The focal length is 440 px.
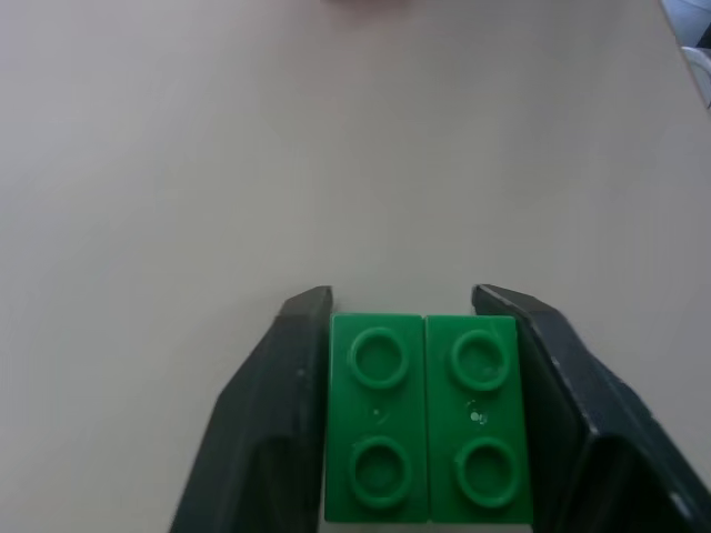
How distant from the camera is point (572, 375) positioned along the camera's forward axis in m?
0.065

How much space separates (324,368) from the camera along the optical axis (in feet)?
0.240

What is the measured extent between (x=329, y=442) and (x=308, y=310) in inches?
0.92

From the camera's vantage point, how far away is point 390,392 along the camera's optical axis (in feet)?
0.239

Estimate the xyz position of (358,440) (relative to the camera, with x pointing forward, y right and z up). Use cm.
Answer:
(7.0, 0.0, -2.8)

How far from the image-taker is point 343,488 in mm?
67

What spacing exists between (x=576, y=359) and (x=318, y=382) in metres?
0.040

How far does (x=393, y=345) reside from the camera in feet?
0.242

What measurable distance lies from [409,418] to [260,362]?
0.085ft

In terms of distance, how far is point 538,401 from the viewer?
70 millimetres

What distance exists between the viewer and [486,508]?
67 millimetres

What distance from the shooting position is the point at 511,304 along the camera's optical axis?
8.2 cm

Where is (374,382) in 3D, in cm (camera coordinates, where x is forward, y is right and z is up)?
(7.1, 0.3, -1.9)

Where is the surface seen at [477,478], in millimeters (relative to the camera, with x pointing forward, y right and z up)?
(70, 20, -34)

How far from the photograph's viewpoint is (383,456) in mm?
69
